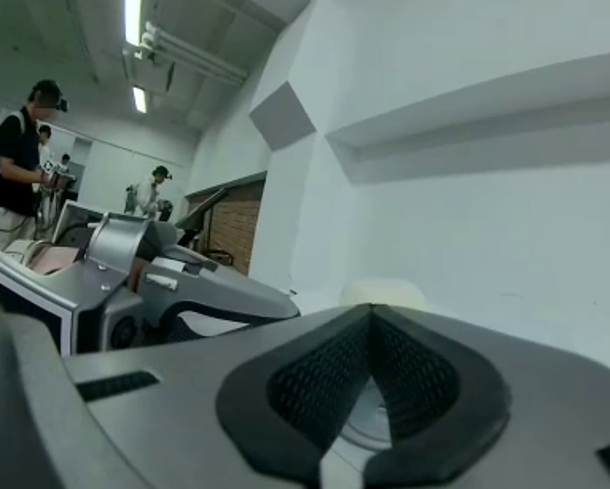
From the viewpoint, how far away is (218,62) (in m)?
2.53

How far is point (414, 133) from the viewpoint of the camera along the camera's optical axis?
2.077 ft

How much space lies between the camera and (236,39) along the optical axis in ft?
7.66

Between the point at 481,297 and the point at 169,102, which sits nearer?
the point at 481,297

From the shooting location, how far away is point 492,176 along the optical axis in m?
0.44

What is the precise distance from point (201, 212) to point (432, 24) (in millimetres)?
1249

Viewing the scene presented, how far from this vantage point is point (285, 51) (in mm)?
834

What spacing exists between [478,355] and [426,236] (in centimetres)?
60.9

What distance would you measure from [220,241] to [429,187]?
2.35m

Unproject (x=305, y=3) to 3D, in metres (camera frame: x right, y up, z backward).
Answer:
(-0.084, 1.099, -0.807)

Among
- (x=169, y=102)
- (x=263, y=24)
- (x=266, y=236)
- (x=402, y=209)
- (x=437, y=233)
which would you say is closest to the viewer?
(x=437, y=233)

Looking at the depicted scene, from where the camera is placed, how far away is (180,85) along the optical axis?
3.74 meters

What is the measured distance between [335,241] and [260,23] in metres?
2.67

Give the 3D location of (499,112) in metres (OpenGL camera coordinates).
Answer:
(0.460, 0.311, -0.394)

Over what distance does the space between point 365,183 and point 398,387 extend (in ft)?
2.64

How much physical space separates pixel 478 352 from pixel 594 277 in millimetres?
518

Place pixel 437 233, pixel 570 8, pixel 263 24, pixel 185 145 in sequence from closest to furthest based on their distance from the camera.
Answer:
1. pixel 570 8
2. pixel 437 233
3. pixel 263 24
4. pixel 185 145

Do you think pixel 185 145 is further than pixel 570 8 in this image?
Yes

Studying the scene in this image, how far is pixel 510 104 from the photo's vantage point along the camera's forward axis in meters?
0.35

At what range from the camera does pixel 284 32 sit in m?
0.96

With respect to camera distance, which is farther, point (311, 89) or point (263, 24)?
point (263, 24)

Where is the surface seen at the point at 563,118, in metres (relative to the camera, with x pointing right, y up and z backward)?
(0.549, 0.254, -0.277)

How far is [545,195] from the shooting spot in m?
0.34
